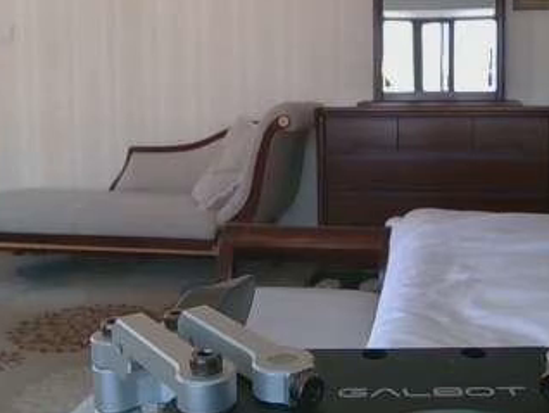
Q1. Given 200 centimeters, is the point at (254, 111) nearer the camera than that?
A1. No.

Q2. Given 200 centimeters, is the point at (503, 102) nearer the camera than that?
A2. No.

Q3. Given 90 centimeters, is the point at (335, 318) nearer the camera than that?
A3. No.

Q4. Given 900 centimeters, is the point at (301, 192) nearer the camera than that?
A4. Yes.

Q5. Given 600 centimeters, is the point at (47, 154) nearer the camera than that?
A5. Yes.

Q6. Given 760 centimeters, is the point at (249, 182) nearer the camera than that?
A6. Yes.

